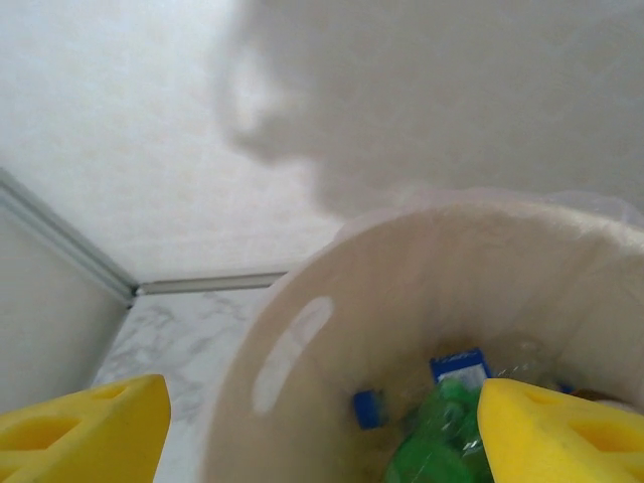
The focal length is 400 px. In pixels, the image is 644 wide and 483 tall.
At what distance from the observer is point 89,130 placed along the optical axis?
51.8 centimetres

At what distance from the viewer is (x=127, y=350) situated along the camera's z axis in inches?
28.01

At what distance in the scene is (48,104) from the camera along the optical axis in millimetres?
495

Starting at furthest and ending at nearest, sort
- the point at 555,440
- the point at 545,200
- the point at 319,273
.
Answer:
the point at 319,273, the point at 545,200, the point at 555,440

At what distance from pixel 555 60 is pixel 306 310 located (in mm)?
311

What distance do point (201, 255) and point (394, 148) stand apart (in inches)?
16.36

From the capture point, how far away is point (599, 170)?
1.403ft

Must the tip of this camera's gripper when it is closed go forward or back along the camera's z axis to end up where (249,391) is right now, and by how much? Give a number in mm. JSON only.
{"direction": "forward", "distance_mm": 147}

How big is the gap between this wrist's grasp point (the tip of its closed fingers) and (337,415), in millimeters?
251

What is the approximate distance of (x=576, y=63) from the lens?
34.7 centimetres

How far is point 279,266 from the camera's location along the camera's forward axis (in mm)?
691

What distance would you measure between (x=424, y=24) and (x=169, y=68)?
26.6cm

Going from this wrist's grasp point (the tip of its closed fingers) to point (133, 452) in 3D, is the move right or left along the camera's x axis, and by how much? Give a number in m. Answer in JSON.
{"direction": "left", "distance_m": 0.038}

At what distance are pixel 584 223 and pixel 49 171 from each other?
69.4 cm

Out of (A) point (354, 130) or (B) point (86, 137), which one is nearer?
(A) point (354, 130)

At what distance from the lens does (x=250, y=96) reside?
432 mm

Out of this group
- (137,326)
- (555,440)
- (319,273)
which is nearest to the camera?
(555,440)

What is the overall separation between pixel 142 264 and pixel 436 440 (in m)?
0.68

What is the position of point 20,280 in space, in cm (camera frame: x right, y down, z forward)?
(-51.9, 6.1, 67.5)

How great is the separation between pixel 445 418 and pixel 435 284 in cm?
9.6

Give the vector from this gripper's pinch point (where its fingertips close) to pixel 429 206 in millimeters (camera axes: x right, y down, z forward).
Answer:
(67, -60, 158)

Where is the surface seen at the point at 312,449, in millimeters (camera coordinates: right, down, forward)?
(-7, 151, 291)

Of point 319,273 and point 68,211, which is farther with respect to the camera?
point 68,211

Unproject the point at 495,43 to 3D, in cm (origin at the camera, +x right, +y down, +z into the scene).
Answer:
(15.3, -17.7, 34.6)

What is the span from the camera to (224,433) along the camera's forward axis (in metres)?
0.22

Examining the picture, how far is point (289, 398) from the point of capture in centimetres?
27.1

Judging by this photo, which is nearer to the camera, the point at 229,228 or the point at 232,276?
the point at 229,228
